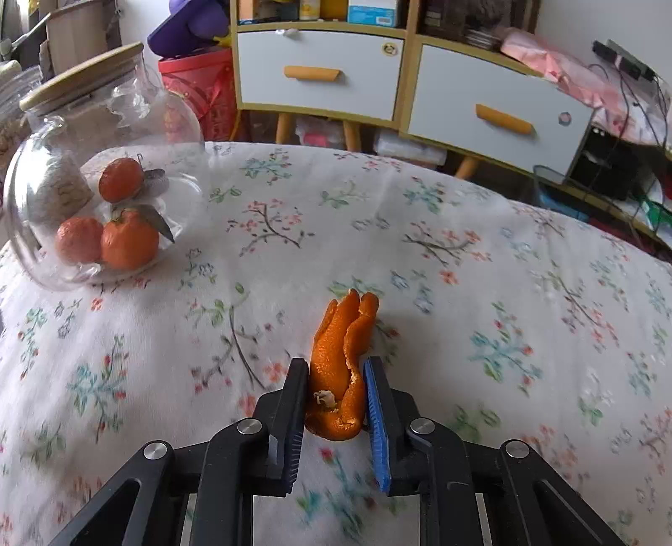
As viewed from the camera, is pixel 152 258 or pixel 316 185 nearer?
pixel 152 258

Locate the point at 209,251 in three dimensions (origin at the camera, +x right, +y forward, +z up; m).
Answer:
(-0.070, 0.153, 0.016)

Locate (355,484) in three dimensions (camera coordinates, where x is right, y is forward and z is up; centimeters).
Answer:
(0.8, 9.3, -7.7)

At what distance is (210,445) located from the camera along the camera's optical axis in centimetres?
6.3

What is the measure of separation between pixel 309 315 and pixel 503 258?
0.123 meters

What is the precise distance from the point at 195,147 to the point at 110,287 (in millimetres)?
94

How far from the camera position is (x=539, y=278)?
15.4 centimetres

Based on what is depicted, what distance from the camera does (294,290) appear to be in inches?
5.55

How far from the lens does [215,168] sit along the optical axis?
0.195m

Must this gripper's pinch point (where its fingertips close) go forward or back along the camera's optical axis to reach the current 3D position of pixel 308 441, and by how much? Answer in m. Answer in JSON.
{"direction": "back", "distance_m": 0.025}

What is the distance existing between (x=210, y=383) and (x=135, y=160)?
111mm

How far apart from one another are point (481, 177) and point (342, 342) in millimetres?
610

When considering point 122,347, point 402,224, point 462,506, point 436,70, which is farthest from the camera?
point 436,70

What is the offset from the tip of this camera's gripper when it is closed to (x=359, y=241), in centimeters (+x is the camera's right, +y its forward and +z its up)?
(1.2, 3.3, 5.9)

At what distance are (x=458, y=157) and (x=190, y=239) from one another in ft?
1.913

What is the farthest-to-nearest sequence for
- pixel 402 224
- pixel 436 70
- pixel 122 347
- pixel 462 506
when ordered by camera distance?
pixel 436 70
pixel 402 224
pixel 122 347
pixel 462 506

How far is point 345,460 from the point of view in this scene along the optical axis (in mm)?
99

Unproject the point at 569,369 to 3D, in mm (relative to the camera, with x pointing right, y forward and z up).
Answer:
(129, 119, -48)

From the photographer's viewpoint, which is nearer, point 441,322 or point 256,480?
point 256,480

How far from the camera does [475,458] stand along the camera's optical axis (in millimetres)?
64

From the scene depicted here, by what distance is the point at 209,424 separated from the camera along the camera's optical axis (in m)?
0.103

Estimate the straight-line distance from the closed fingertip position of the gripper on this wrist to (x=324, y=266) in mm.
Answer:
49

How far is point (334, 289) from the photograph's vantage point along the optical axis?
14.2cm

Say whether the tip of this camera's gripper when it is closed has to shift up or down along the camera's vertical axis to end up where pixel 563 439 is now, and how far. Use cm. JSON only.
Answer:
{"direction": "down", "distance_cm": 4.1}

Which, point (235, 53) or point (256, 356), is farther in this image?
point (235, 53)

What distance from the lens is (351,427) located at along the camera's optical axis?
3.62 inches

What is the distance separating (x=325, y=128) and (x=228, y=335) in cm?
60.2
